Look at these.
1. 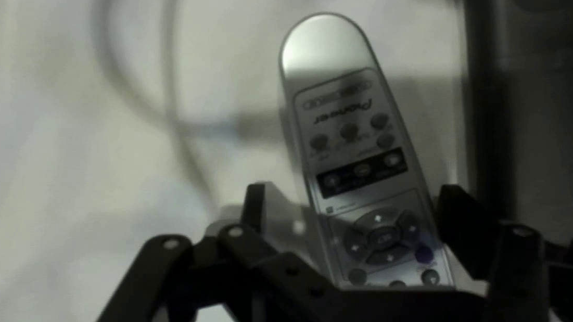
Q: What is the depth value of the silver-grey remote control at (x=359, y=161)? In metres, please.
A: 0.15
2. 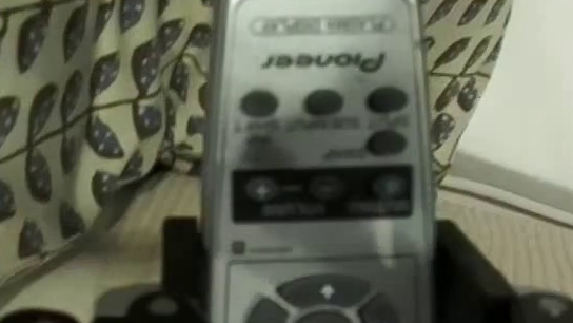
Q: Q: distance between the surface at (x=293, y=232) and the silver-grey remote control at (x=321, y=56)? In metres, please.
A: 0.03
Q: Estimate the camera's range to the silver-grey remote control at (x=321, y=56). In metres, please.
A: 0.15
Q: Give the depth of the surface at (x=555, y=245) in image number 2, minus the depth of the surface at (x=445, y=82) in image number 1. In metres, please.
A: 0.22
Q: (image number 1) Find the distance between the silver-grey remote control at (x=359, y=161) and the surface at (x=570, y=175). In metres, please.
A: 0.08
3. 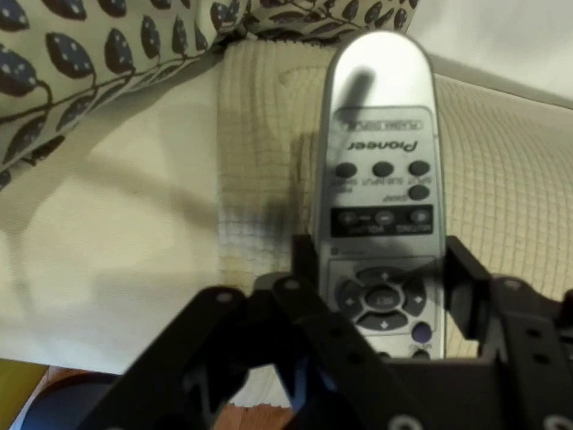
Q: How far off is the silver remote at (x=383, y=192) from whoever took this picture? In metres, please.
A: 0.15
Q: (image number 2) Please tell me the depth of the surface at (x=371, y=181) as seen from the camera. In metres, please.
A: 0.15
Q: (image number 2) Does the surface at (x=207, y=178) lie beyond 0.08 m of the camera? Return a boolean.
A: true
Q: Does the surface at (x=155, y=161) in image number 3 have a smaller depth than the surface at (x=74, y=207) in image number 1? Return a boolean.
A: false
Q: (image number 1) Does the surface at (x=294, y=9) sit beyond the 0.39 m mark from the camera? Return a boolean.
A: false
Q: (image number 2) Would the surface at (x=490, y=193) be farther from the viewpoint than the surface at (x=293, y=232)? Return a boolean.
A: true
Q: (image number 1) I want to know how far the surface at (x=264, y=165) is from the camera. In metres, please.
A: 0.17
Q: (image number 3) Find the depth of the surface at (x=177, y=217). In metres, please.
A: 0.21
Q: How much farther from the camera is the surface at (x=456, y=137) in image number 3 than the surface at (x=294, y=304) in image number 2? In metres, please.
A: 0.12
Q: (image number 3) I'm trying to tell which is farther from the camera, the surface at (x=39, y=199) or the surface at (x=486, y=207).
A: surface at (x=486, y=207)
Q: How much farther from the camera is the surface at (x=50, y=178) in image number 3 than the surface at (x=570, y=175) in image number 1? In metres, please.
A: 0.05
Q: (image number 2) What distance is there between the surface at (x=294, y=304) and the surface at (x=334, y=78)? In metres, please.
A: 0.04
